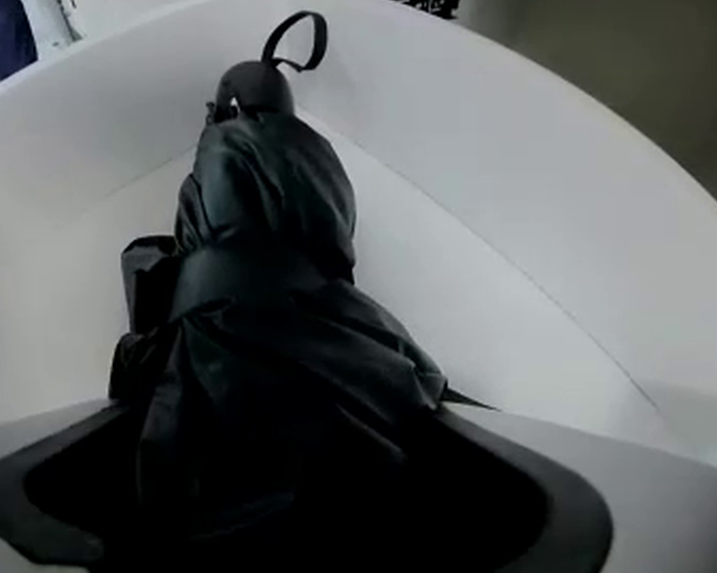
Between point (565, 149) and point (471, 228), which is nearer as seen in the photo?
point (565, 149)

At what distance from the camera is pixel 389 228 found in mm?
155

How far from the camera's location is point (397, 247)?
5.94 inches

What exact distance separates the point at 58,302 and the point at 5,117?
86 millimetres

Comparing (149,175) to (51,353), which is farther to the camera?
(149,175)

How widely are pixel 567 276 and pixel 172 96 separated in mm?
199

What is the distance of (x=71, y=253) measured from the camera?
116 millimetres

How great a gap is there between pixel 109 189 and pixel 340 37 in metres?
0.14

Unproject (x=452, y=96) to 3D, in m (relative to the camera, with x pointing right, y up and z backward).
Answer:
(0.041, 0.075, -0.119)

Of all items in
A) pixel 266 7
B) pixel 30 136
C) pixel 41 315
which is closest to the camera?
pixel 30 136

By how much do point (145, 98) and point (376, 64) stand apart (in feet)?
0.36

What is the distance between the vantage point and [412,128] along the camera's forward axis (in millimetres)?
141

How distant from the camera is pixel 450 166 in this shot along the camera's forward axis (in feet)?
0.46

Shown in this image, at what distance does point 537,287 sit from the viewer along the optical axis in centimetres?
14.6

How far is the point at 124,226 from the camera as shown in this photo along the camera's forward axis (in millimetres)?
127

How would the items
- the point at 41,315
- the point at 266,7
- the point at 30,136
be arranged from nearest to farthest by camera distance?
1. the point at 30,136
2. the point at 41,315
3. the point at 266,7

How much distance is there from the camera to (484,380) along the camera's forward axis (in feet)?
0.43

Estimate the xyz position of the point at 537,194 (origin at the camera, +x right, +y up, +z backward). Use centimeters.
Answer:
(7.2, 3.4, -12.1)

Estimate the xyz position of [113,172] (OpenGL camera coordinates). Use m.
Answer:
(-0.120, 0.055, -0.123)

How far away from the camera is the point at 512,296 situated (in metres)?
0.15

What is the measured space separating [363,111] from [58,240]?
0.17m

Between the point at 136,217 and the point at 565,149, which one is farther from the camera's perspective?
the point at 136,217

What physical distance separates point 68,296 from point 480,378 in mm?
182
